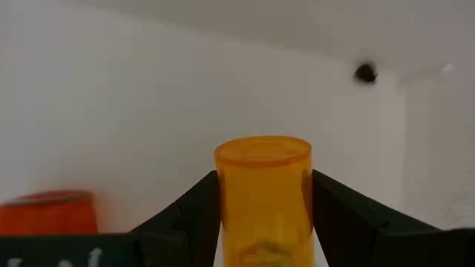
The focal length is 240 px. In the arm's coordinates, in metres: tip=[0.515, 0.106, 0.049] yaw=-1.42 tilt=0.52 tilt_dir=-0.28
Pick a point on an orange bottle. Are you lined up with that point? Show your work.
Orange bottle: at (264, 193)
Where the gripper would land: (261, 177)
Error right in the image ≈ -0.007 m
Error up in the image ≈ -0.004 m
Image right, in the arm's axes = (cos(yaw), sin(yaw)) = (cos(-1.42), sin(-1.42)) = (0.150, -0.989)
Image up, in the arm's axes = (-sin(yaw), cos(yaw)) = (0.989, 0.150)
Move = error right × image right + error up × image up = -0.007 × (0.150, -0.989) + (-0.004) × (0.989, 0.150) = (-0.005, 0.006) m
Goal = tip + move = (0.515, 0.106) + (-0.005, 0.006) = (0.510, 0.112) m
Distance to move = √((-0.005)² + 0.006²) = 0.008 m
Lined up (within 0.02 m)? 0.008 < 0.02, so yes
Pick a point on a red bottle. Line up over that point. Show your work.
Red bottle: at (48, 211)
Where the gripper would land: (261, 177)
Error right in the image ≈ -0.098 m
Error up in the image ≈ -0.017 m
Image right, in the arm's axes = (cos(yaw), sin(yaw)) = (cos(-1.42), sin(-1.42)) = (0.150, -0.989)
Image up, in the arm's axes = (-sin(yaw), cos(yaw)) = (0.989, 0.150)
Move = error right × image right + error up × image up = -0.098 × (0.150, -0.989) + (-0.017) × (0.989, 0.150) = (-0.032, 0.094) m
Goal = tip + move = (0.515, 0.106) + (-0.032, 0.094) = (0.483, 0.200) m
Distance to move = √((-0.032)² + 0.094²) = 0.099 m
Lined up already (within 0.02 m)? 0.099 ≥ 0.02, so no
